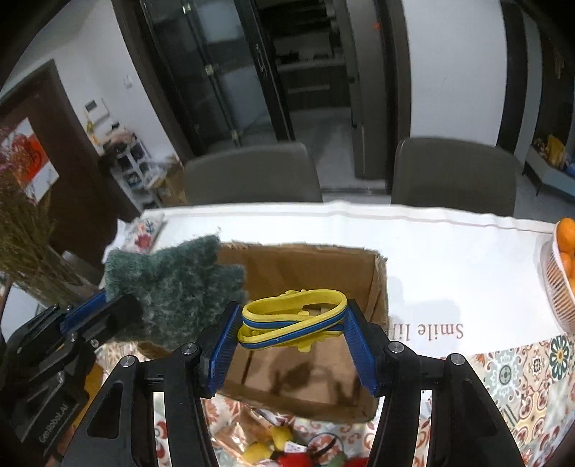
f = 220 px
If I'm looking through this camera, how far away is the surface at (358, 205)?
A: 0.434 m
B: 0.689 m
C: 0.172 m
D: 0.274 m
A
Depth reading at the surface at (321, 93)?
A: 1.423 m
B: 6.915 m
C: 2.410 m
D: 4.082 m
C
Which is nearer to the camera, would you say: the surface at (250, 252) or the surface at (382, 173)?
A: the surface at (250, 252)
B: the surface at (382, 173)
A
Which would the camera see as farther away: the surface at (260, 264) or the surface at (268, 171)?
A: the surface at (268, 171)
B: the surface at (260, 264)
A
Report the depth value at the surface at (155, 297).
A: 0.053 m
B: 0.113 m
B
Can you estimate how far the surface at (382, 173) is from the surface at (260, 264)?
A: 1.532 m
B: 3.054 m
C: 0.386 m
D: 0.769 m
A
